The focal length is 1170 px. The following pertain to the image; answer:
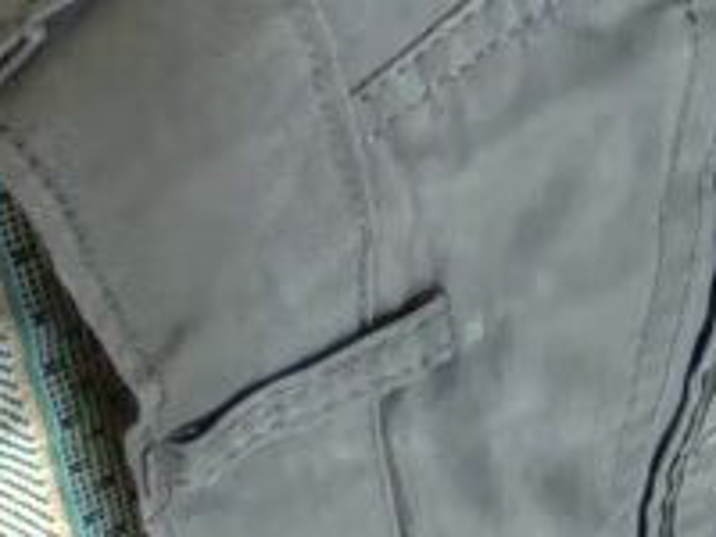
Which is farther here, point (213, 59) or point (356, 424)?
point (356, 424)

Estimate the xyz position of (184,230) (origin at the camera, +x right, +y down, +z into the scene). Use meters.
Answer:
(-0.021, -0.004, 0.136)

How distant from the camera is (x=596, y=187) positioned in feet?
0.589

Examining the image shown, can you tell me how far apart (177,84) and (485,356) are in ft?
0.237

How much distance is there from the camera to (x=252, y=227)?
14.2 centimetres

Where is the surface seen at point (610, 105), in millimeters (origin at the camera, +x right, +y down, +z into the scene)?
(34, -22, 174)

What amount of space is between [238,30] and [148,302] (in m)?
0.033

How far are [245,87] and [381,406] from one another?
0.058 metres

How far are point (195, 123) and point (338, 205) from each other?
25 millimetres

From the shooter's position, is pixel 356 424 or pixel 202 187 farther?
pixel 356 424

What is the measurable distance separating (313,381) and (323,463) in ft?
0.055

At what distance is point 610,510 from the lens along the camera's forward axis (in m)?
0.219

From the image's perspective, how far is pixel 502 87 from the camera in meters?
0.161

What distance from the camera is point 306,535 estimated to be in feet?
0.580

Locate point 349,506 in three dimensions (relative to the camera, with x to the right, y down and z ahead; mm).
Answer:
(-2, 37, 179)

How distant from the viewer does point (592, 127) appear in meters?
0.173

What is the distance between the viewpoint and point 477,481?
0.192 m

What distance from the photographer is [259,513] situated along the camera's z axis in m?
0.170

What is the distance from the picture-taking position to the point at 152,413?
0.472ft

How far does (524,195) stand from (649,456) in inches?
2.89

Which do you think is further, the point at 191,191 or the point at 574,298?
the point at 574,298
